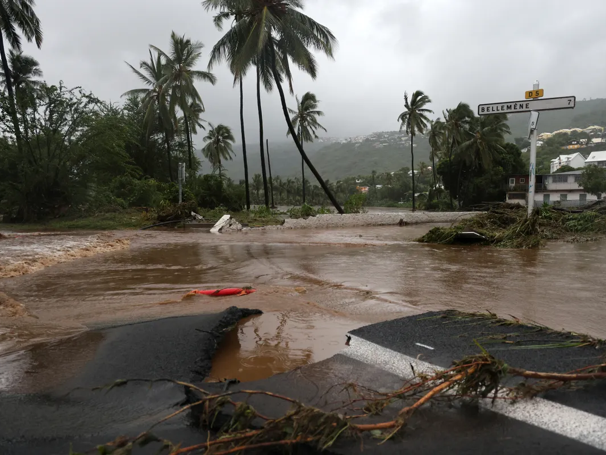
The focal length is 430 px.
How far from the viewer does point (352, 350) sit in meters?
2.97

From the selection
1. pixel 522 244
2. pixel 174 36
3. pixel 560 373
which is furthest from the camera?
pixel 174 36

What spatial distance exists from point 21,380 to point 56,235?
13.9 meters

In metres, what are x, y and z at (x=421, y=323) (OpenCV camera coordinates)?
(0.94, 0.76, 3.40)

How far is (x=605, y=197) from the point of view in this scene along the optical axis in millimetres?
37444

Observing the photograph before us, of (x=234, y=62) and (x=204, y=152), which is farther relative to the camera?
(x=204, y=152)

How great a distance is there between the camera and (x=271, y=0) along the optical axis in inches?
791

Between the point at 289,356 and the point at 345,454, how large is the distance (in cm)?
152

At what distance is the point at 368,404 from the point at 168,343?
1.66 m

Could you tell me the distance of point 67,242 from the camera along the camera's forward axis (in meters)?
12.1

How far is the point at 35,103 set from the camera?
2109 centimetres

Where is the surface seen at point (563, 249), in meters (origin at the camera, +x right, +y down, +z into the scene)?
(6.04, 0.52, 9.87)

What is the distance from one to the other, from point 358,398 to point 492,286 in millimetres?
4272

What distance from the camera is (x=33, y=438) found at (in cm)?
194

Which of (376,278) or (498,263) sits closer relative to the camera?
(376,278)

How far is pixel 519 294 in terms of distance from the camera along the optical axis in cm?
524

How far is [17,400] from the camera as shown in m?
2.36

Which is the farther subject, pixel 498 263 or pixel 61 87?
pixel 61 87

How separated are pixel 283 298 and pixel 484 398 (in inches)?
126

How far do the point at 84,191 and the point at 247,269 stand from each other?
18.2 metres

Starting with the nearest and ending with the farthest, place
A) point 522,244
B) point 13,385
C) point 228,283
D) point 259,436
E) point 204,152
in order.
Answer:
point 259,436, point 13,385, point 228,283, point 522,244, point 204,152

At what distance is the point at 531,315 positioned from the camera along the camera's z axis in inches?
166

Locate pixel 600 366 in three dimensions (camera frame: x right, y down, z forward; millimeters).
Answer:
(1452, 678, 2074)
